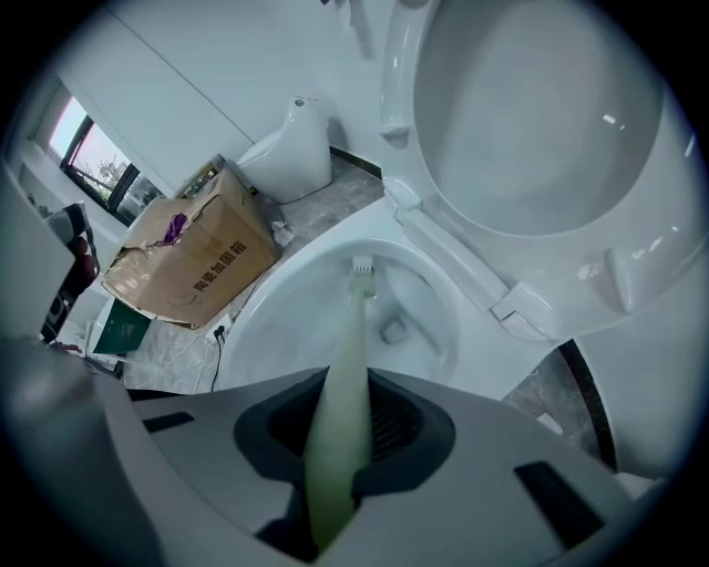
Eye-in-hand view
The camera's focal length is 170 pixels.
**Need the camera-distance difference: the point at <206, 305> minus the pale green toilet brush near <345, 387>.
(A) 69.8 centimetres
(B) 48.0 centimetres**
A

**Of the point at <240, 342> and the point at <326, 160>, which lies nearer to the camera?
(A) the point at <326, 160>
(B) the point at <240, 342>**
B

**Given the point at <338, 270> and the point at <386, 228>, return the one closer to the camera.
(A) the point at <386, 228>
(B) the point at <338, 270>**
A

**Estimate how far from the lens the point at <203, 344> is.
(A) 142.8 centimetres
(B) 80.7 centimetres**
B

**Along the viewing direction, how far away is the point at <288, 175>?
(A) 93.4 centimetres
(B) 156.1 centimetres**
A

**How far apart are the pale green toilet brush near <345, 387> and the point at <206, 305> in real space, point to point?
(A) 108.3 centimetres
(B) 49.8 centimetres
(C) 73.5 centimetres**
A

